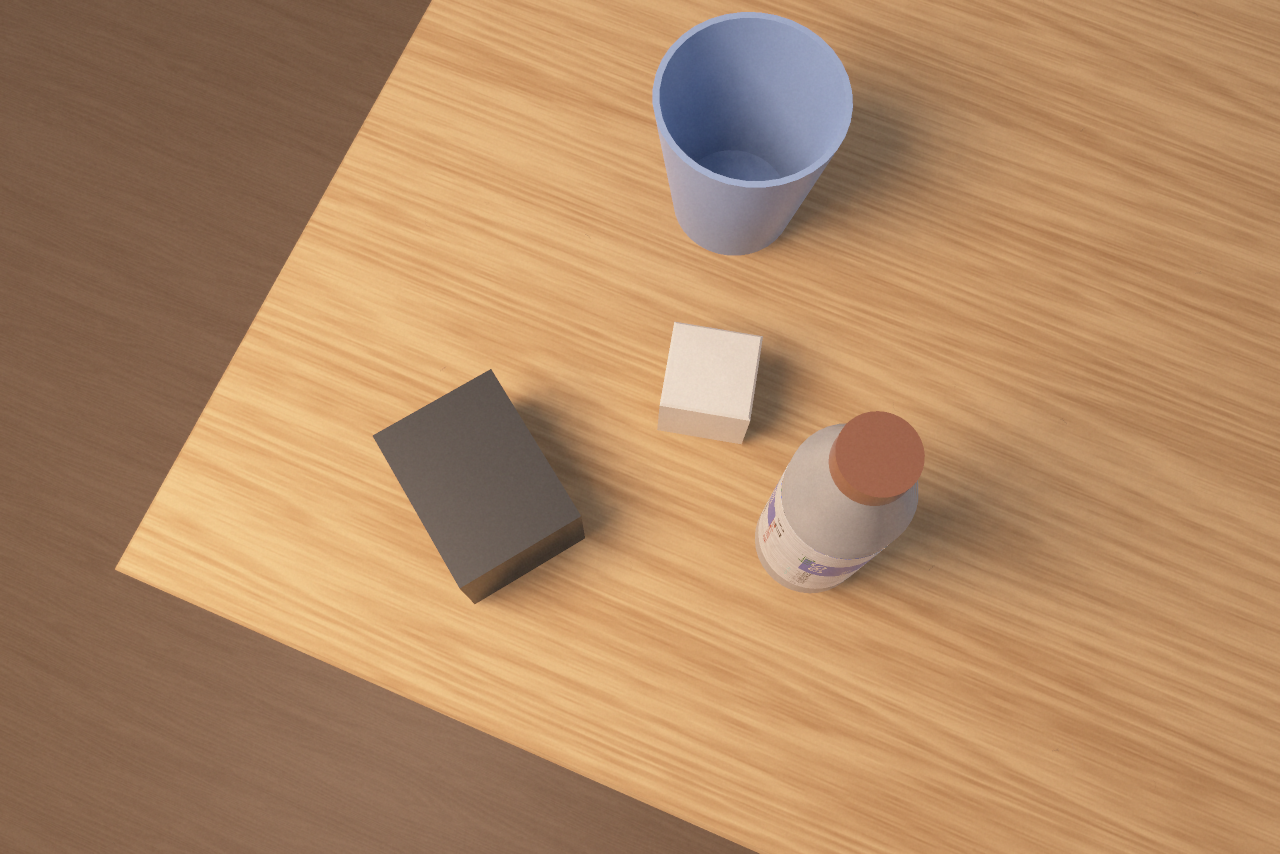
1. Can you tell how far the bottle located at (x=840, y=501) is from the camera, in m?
about 0.393 m
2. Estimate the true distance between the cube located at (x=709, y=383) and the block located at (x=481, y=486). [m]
about 0.111 m
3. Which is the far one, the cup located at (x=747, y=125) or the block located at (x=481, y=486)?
the cup
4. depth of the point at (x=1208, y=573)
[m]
about 0.521 m
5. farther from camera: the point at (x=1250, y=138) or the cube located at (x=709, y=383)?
the point at (x=1250, y=138)
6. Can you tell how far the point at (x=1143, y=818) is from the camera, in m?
about 0.490 m
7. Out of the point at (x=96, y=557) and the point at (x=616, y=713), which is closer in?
the point at (x=616, y=713)
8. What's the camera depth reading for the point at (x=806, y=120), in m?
about 0.527 m
